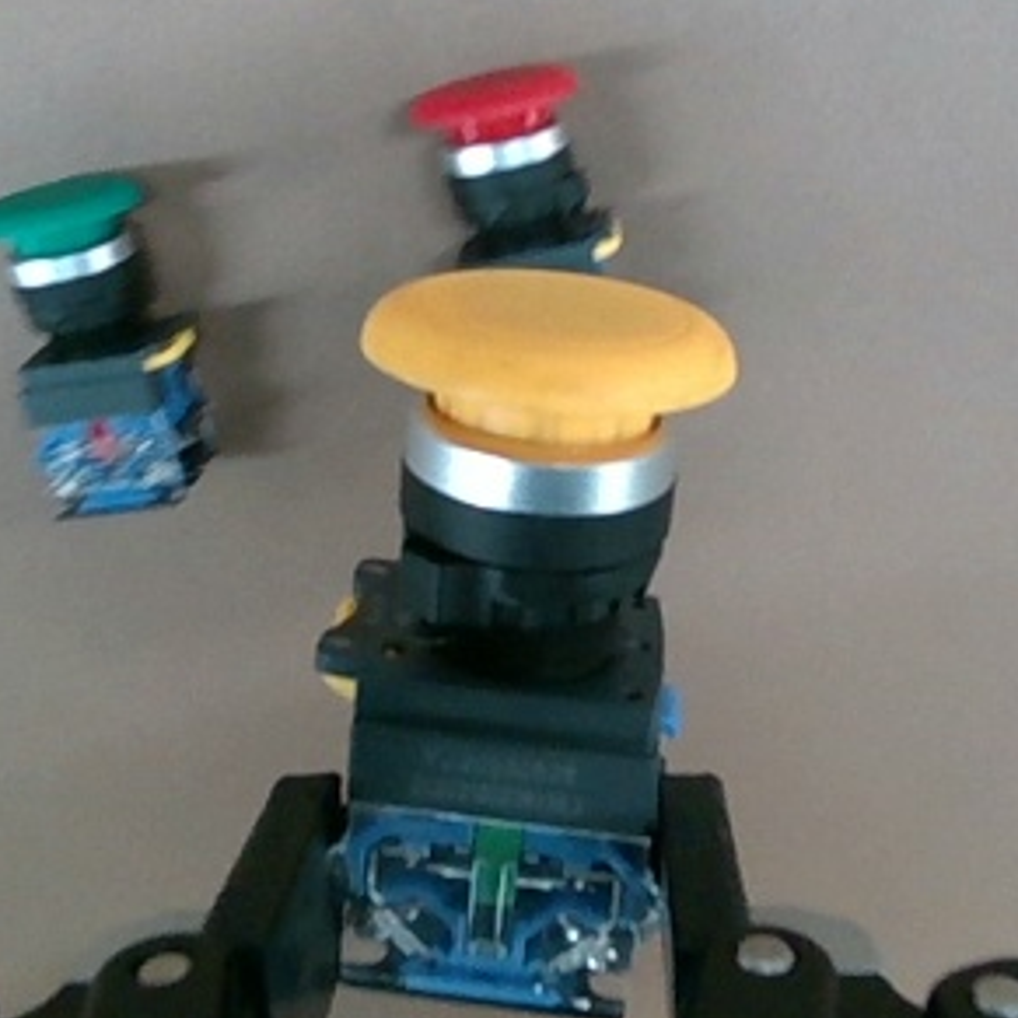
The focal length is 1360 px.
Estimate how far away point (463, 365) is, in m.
0.133
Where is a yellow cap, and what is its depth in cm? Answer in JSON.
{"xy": [526, 355], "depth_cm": 13.4}
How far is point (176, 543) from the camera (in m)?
0.363
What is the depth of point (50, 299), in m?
0.314
